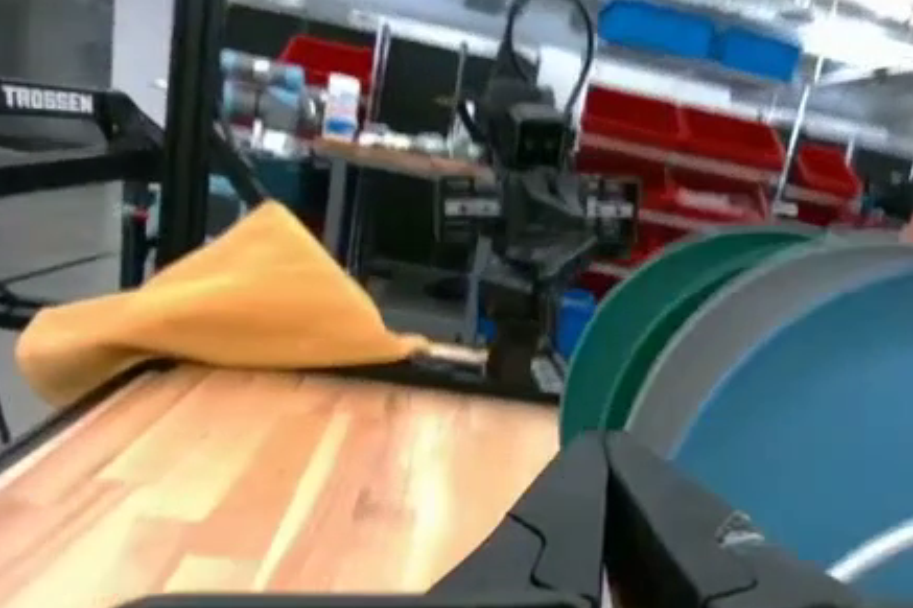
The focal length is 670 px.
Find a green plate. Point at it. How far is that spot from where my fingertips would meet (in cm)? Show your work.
Where the fingertips would meet: at (598, 449), depth: about 10.9 cm
Green plate: at (644, 310), depth: about 39.5 cm
Forward = object depth - fingertip depth = 39.5 - 10.9 = 28.6 cm
Right of the fingertips: about 5.5 cm
Down from the fingertips: about -3.3 cm
Total distance = sqrt(forward^2 + right^2 + down^2) = sqrt(28.6^2 + 5.5^2 + (-3.3)^2) = 29.3 cm
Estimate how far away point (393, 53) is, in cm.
448.9
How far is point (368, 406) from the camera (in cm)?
66.5
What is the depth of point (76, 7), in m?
4.159
